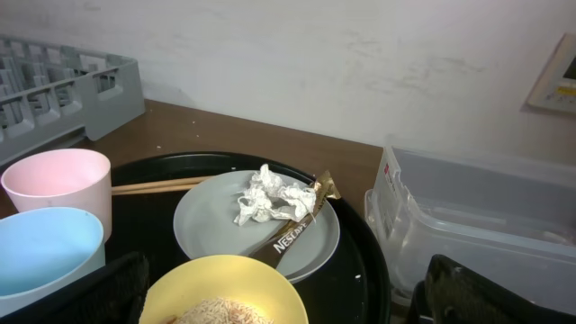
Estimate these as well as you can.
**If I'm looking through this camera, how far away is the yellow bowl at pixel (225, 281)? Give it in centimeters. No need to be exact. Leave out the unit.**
24

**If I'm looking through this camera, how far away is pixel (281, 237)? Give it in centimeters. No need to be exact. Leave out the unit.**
31

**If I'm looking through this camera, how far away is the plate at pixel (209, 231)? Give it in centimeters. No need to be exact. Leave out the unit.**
33

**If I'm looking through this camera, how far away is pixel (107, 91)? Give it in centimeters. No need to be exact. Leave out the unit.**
49

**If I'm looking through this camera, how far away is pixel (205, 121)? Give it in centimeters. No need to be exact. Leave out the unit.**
60

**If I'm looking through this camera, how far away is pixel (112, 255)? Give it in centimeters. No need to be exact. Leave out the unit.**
29

